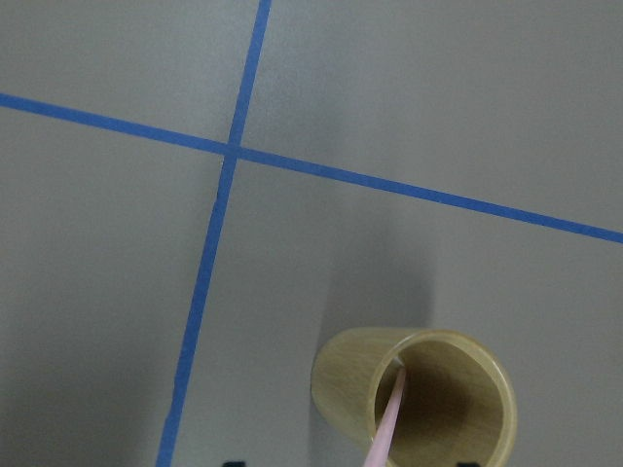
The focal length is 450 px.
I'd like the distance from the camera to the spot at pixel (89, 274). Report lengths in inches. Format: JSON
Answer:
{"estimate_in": 12.7}
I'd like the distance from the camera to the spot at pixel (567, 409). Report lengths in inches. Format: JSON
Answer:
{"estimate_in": 14.8}
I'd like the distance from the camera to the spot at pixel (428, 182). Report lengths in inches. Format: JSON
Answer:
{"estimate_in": 15.4}
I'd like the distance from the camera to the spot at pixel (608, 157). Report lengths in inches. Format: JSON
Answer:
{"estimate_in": 17.1}
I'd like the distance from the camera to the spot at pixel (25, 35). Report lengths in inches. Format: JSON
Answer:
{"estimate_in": 13.7}
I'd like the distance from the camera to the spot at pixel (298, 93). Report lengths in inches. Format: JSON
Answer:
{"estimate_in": 15.1}
